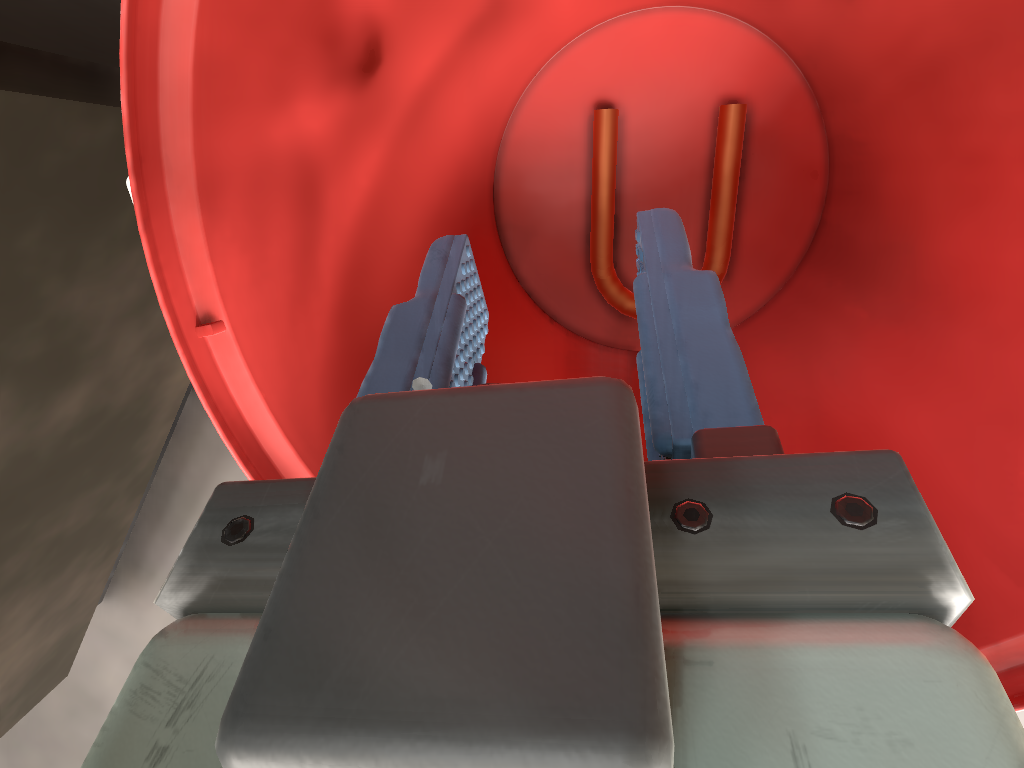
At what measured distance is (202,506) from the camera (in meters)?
0.498

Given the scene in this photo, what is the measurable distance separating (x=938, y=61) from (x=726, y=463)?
0.254m

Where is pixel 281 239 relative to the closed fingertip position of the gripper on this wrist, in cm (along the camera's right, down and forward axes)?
(-8.2, -1.2, 1.6)

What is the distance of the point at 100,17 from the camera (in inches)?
9.77

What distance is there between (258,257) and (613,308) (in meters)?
0.261

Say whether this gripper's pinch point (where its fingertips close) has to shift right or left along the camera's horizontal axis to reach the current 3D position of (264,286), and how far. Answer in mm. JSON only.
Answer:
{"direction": "left", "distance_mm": 84}

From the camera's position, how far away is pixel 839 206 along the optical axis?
323mm

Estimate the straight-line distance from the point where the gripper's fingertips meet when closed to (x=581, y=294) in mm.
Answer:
230

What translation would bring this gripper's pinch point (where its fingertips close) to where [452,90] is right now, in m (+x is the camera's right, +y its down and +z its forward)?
(-0.040, -0.103, 0.105)

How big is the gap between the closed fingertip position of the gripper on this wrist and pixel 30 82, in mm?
172

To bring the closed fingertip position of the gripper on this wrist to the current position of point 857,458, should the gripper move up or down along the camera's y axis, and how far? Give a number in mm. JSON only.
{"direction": "down", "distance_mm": 41}

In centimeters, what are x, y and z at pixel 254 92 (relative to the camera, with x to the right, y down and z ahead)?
(-6.8, -7.7, 15.0)

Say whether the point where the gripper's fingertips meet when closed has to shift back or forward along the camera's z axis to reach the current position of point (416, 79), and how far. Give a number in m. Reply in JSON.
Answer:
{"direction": "forward", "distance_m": 0.071}

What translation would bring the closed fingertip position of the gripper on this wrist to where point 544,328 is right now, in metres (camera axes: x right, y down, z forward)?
(0.009, -0.004, 0.214)

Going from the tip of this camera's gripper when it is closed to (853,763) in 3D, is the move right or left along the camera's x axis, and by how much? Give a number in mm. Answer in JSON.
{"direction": "right", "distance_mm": 17}

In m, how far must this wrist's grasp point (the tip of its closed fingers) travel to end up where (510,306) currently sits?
0.197

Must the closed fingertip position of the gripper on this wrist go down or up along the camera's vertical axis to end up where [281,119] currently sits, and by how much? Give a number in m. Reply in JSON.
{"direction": "up", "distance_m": 0.044}

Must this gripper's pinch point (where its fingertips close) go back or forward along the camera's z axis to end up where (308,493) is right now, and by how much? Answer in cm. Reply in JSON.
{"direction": "back", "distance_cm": 7.4}

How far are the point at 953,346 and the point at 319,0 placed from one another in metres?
0.252

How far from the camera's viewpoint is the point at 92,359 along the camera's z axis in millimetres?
274
